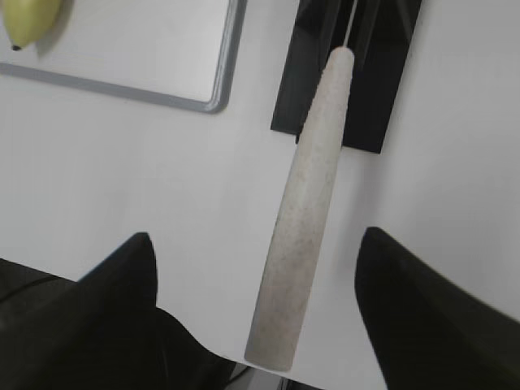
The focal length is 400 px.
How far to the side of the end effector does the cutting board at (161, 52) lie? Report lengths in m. Left: 0.067 m
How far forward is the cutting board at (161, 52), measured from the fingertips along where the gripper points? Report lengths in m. Approximately 0.210 m
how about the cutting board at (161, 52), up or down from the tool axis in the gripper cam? Up
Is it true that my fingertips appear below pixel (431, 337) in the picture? No
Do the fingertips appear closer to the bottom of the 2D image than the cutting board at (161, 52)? Yes
